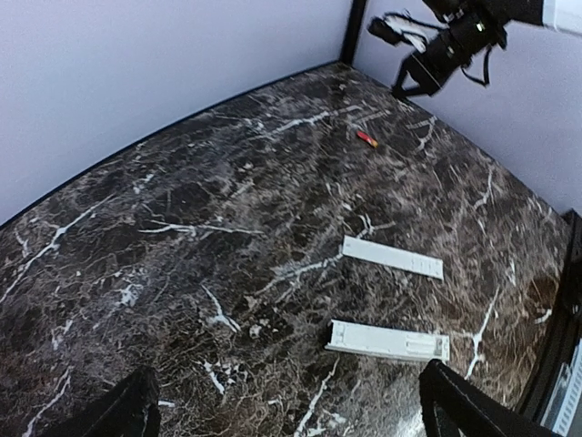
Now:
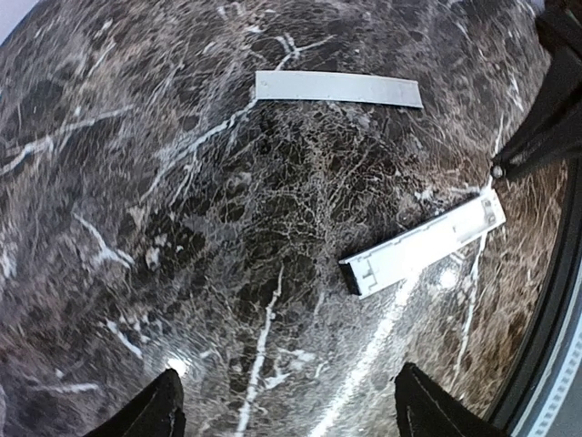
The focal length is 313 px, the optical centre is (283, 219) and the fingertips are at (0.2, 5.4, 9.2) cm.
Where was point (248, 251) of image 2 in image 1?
[319, 344]
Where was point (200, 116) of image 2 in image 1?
[305, 255]
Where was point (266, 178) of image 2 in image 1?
[339, 303]
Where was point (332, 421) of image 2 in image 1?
out of view
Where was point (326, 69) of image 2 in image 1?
[386, 244]
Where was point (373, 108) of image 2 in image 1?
[411, 274]
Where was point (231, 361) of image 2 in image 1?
[288, 411]
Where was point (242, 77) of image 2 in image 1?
[335, 237]
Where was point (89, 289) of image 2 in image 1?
[198, 337]
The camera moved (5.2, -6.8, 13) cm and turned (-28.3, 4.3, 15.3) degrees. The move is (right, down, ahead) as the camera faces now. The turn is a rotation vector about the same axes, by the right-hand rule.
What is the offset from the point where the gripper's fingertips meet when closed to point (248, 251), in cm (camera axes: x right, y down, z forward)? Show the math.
In image 1: (319, 344)
Lens distortion: too large to triangulate
Depth ≈ 22.6 cm
Right of the camera = (x - centre x) * depth / focal length = (248 - 283) * 22.6 / 313 = -2.5 cm
Down from the camera = (y - centre y) * depth / focal length = (251 - 219) * 22.6 / 313 = 2.3 cm
From the fingertips = (right, down, depth) - fingertips = (-2.5, 2.3, 22.6) - (0.2, 5.4, 9.2) = (-2.7, -3.1, 13.4) cm
Between the fingers? no
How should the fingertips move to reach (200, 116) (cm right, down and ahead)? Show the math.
In image 1: (305, 255)
Lens distortion: too large to triangulate
Depth ≈ 24.1 cm
Right of the camera ≈ -6.8 cm
Down from the camera ≈ -8.4 cm
From the fingertips = (right, down, depth) - fingertips = (-6.8, -8.4, 24.1) - (0.2, 5.4, 9.2) = (-7.0, -13.8, 14.9) cm
Between the fingers? no
